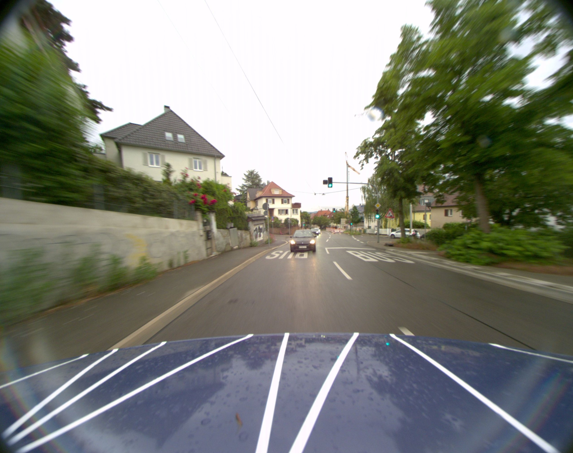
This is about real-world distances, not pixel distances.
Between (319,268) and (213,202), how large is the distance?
5.86 meters

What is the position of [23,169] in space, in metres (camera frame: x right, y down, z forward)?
(-4.50, -0.96, 3.55)

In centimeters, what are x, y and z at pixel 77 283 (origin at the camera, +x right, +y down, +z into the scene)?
(-428, 116, 420)

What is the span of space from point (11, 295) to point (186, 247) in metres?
5.45

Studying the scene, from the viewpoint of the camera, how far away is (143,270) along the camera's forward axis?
6.00m

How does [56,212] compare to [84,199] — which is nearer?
[56,212]

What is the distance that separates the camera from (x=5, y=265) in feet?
10.8

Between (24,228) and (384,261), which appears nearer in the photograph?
(24,228)

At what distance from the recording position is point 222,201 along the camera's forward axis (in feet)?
41.9

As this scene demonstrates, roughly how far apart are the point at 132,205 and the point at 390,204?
3945 centimetres

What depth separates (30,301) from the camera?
3314 mm

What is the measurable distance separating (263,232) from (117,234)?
653 inches

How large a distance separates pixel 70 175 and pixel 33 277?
2001 mm

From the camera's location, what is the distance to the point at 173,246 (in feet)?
25.4

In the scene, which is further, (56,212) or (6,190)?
(56,212)

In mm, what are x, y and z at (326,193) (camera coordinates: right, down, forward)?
(5595, -4640, 28741)

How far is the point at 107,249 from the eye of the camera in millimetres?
5105

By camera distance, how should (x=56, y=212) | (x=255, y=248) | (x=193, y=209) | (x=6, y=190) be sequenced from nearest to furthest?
(x=6, y=190) < (x=56, y=212) < (x=193, y=209) < (x=255, y=248)

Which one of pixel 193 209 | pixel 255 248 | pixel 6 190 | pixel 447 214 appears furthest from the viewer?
pixel 447 214

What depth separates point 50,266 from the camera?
391 centimetres

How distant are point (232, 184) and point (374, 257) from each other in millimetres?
21801

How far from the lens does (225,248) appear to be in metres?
12.8

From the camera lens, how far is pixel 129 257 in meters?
5.75
